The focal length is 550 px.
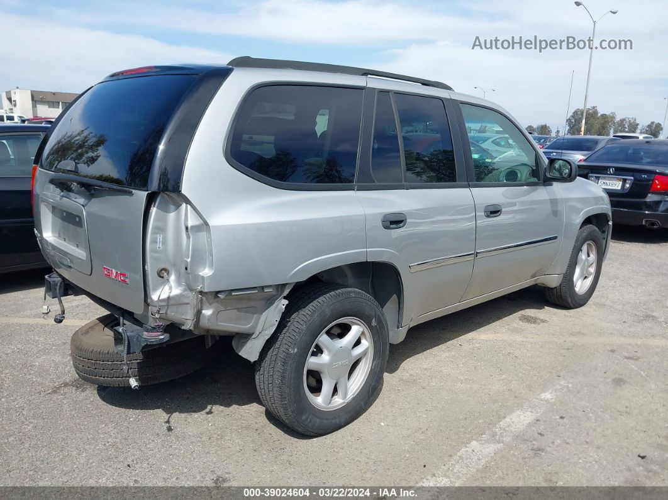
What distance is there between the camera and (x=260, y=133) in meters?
2.74

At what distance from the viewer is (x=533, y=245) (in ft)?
14.4

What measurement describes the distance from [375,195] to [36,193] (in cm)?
207

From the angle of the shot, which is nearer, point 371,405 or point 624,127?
point 371,405

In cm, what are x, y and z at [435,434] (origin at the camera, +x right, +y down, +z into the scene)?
(57, 105, 312)

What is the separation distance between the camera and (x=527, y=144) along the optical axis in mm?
4465

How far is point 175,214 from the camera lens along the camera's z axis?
246cm

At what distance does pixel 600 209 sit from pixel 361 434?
11.2ft

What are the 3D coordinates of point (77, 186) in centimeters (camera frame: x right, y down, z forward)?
(-134, -33, 289)

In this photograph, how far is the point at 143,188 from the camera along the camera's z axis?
2.48 meters

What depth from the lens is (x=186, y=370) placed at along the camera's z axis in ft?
10.7

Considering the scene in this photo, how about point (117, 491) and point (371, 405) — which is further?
point (371, 405)

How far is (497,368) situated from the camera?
398cm

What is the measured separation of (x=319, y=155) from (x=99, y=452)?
1.94m

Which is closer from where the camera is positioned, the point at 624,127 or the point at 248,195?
the point at 248,195

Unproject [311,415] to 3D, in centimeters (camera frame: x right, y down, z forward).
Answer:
(-12, 89, 297)

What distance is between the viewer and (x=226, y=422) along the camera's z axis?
3.20 meters

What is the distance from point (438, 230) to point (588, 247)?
2.58 metres

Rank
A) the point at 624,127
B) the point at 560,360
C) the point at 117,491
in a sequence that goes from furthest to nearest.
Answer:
1. the point at 624,127
2. the point at 560,360
3. the point at 117,491

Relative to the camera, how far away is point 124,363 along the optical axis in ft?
10.0

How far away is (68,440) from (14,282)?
140 inches

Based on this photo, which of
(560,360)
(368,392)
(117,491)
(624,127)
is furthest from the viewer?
(624,127)

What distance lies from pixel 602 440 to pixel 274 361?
1900 millimetres
